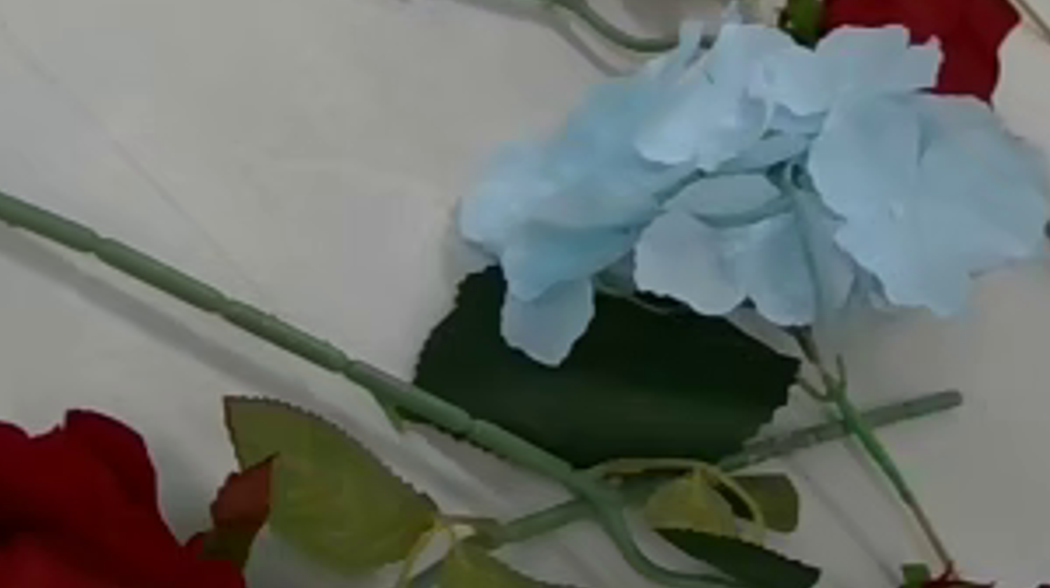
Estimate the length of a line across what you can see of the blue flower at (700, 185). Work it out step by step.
Real size: about 15.1 cm
Edges: (459, 217), (1021, 143)
Size in pixels = sqrt((1021 - 459)^2 + (217 - 143)^2) = 567 px
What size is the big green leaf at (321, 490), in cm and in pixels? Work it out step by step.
Real size: about 5.1 cm
Edges: (229, 417), (404, 557)
Size in pixels = sqrt((404 - 229)^2 + (557 - 417)^2) = 224 px
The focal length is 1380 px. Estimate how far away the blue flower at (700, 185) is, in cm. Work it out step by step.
Distance from the camera = focal length * real size / size in pixels = 1380 * 15.1 / 567 = 36.8 cm
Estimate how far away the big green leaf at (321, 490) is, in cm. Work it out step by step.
Distance from the camera = focal length * real size / size in pixels = 1380 * 5.1 / 224 = 31.4 cm
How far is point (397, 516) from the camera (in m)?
0.307
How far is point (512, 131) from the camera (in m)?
0.410
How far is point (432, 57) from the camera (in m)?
0.406
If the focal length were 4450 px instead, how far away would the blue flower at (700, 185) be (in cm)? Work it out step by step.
Distance from the camera = focal length * real size / size in pixels = 4450 * 15.1 / 567 = 118.5 cm
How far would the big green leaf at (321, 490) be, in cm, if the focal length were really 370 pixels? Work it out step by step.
Distance from the camera = focal length * real size / size in pixels = 370 * 5.1 / 224 = 8.4 cm
